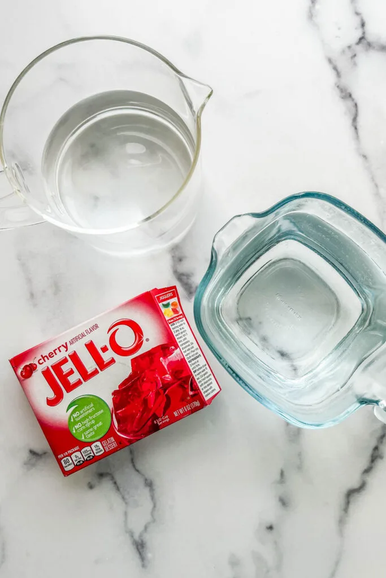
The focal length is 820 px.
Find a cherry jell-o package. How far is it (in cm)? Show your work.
Position in the image: (116, 379)
Edges: (38, 418), (194, 337)
Apparent size = √((194 − 38)² + (418 − 337)²) = 176 px
Actual size ≈ 11.6 cm
Depth = focal length × actual size / apparent size = 820 × 11.6 / 176 = 54.0 cm
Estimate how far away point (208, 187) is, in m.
0.57
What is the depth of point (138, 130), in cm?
56.1
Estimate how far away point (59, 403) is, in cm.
53.6
